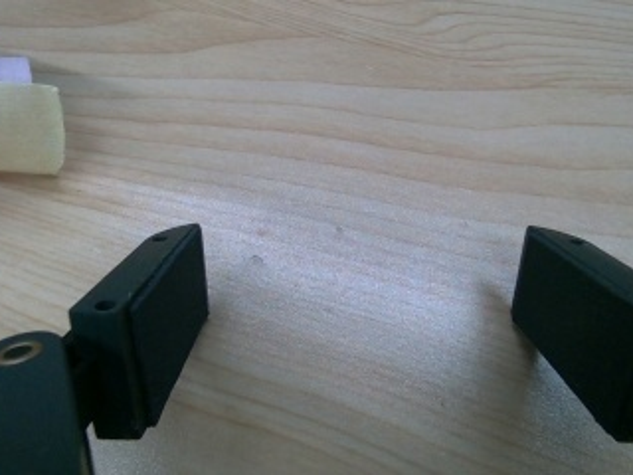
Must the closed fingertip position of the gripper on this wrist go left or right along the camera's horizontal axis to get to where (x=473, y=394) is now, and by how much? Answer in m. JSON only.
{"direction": "right", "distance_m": 0.023}

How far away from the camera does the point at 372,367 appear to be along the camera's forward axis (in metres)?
0.096

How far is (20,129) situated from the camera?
105 mm

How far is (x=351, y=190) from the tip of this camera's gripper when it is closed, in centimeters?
2.0

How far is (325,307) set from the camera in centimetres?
10.2

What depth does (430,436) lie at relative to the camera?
0.291 feet

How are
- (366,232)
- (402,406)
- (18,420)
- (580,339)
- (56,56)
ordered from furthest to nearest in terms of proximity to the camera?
(56,56) > (366,232) > (402,406) > (580,339) > (18,420)

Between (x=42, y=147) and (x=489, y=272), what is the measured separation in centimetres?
11.7

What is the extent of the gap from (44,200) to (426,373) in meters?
0.109

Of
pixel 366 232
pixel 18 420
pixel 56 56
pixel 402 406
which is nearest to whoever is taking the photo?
pixel 18 420

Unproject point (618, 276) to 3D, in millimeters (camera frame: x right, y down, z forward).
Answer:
(48, 6, 67)

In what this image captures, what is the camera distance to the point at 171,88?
138 mm

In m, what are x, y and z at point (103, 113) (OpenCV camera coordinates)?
(-0.065, -0.038, 0.133)

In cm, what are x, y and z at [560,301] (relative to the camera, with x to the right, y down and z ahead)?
(4.4, 1.1, 7.5)

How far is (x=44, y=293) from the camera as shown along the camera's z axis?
0.347 ft

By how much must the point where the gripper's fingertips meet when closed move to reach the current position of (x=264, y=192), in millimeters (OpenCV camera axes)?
(-26, -19, 6)

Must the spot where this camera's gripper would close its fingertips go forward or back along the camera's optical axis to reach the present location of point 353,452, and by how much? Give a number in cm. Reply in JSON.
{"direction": "back", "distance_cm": 2.4}

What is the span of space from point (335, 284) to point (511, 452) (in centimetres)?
5.1

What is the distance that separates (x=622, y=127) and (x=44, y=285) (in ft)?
0.547

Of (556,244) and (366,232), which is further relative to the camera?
(366,232)

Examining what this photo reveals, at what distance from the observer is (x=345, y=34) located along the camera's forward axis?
148 millimetres

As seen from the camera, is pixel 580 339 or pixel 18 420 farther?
pixel 580 339

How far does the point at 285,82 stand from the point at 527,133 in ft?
0.249

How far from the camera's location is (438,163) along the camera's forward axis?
0.400 feet

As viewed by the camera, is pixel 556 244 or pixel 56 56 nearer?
pixel 556 244

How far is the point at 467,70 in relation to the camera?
139 millimetres

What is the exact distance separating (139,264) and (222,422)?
4.1 cm
